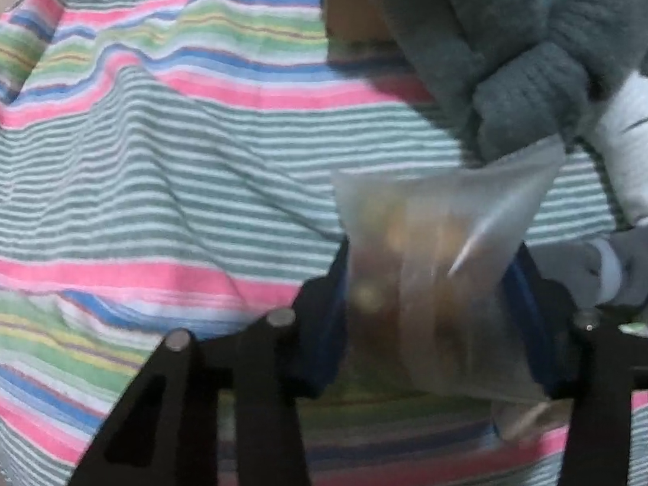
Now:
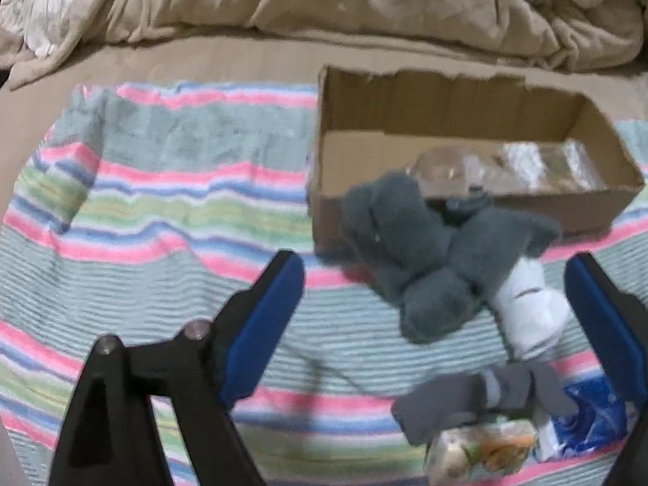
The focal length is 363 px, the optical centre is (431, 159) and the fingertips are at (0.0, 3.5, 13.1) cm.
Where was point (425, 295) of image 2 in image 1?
[517, 89]
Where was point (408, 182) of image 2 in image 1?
out of view
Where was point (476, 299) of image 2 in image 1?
[591, 108]
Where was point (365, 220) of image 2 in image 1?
out of view
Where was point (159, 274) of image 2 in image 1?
[100, 114]
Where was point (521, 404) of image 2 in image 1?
[642, 297]
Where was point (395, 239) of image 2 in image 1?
out of view
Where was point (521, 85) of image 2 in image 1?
out of view
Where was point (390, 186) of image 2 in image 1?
out of view
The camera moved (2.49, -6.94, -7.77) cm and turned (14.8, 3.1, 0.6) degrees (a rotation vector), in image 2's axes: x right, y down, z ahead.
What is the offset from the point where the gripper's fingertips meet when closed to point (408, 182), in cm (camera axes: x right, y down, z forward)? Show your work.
Match in image 1: out of view, so can't triangulate
Estimated depth ≈ 18.5 cm
Right of the camera = (x - centre x) · depth / focal length = (408 - 431) · 18.5 / 363 = -1.2 cm
Down from the camera = (y - centre y) · depth / focal length = (182 - 159) · 18.5 / 363 = 1.2 cm
From the fingertips = (right, down, depth) - fingertips = (-1.2, 1.2, 18.5) - (0.0, 3.5, 13.1) = (-1.2, -2.3, 5.4) cm
If I closed now, would that point be between the fingertips? no
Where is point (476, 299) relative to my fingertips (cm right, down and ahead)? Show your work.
Match in image 1: (591, 108)
Lens distortion: too large to triangulate
Estimated depth ≈ 20.2 cm
Right of the camera ≈ 2.6 cm
Down from the camera ≈ 8.2 cm
From the fingertips = (right, down, depth) - fingertips = (2.6, 8.2, 20.2) - (0.0, 3.5, 13.1) = (2.6, 4.7, 7.1) cm
If I closed now, would that point be between the fingertips? no
